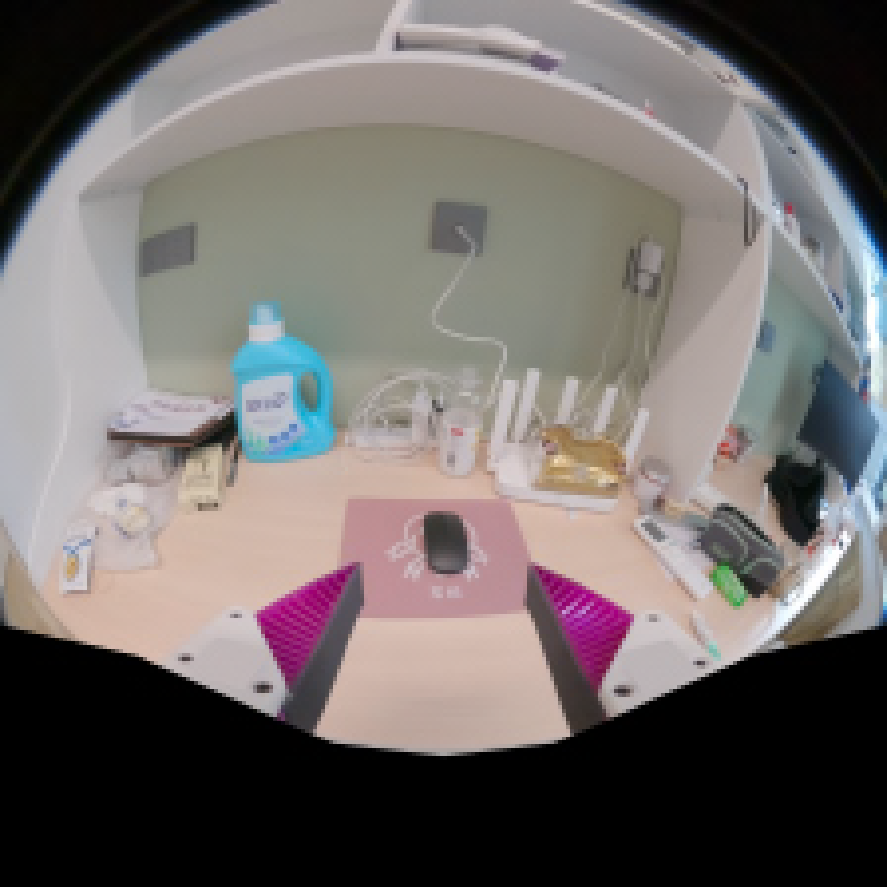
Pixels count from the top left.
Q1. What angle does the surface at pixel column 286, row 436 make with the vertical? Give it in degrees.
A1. 0

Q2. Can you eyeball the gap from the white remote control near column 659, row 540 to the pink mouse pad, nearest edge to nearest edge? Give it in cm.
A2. 20.9

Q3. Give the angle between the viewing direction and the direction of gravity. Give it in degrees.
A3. 57

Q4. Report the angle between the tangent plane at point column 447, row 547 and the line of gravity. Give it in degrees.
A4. 83

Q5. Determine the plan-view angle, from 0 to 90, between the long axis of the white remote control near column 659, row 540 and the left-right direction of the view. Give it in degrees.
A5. 67

